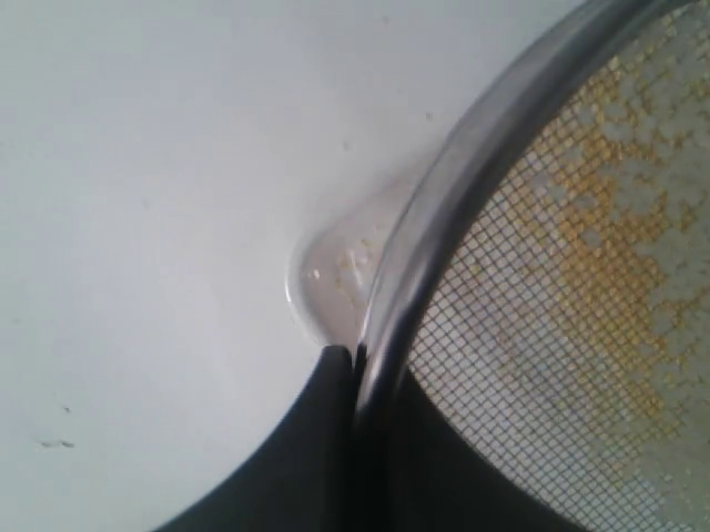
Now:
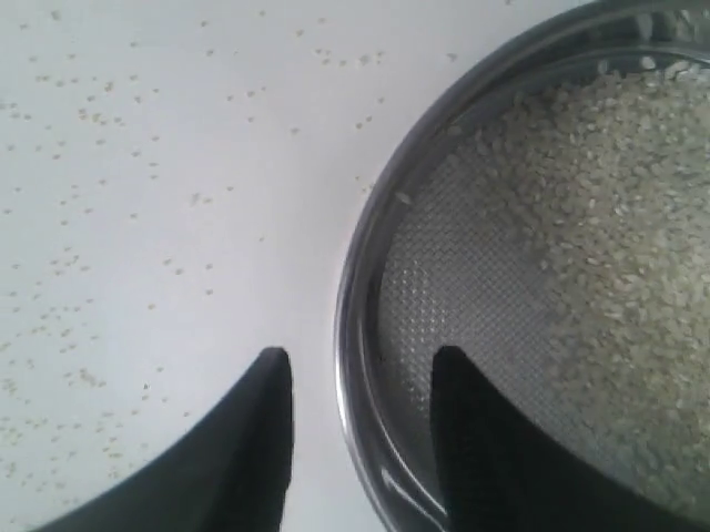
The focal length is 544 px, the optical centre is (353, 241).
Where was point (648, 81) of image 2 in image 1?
out of view
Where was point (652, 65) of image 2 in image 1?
out of view
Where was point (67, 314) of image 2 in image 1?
out of view
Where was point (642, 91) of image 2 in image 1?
out of view
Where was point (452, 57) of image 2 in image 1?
out of view
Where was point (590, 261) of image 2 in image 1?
out of view
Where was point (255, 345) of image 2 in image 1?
out of view
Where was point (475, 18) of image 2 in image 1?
out of view
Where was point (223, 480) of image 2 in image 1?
on the gripper
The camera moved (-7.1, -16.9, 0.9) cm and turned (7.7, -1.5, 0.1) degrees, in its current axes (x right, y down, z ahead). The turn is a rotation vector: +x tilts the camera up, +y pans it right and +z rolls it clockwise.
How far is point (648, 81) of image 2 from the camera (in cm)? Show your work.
In image 1: out of view, so can't triangulate
Depth ≈ 19.6 cm
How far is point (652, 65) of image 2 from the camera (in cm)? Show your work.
In image 1: out of view, so can't triangulate
Depth ≈ 19.3 cm
